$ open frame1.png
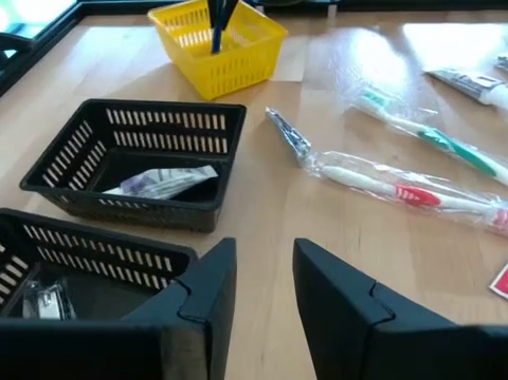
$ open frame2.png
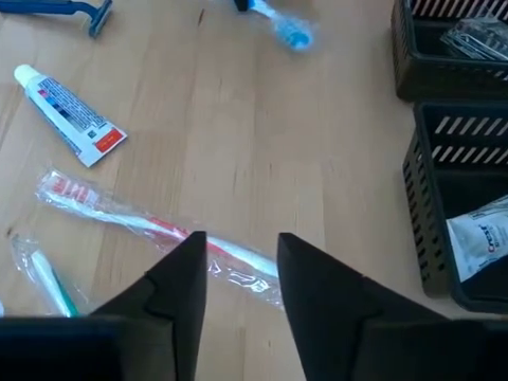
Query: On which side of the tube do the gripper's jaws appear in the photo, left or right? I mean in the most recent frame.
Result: right
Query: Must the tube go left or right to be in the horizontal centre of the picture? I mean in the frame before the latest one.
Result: left
